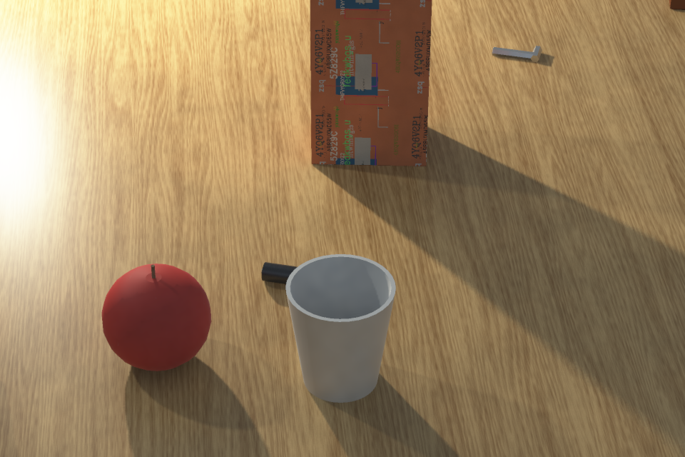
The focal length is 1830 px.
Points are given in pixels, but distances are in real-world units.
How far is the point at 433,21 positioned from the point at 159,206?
37.3 centimetres

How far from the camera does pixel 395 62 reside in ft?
4.714

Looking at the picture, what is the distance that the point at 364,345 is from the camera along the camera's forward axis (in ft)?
4.023

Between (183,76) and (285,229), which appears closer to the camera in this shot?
(285,229)

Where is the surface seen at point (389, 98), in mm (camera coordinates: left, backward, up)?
(-38, -1456, 104)

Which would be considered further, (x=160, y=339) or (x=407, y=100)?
(x=407, y=100)

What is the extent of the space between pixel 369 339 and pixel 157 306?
0.147 metres

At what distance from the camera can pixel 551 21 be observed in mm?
1687

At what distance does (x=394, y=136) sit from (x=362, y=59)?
0.251 feet

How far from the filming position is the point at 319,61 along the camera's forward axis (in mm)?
1438

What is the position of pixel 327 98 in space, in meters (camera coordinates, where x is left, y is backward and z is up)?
(0.012, -1.459, 0.103)

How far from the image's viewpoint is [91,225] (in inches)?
56.20

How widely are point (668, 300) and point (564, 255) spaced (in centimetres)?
9.0

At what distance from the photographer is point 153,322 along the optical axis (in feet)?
4.073

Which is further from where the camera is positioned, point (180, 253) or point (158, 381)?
point (180, 253)

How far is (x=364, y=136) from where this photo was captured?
1478 millimetres

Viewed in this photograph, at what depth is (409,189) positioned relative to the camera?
1.468 meters

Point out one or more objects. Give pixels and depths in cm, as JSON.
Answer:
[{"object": "cup", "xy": [340, 344], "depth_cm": 121.9}]
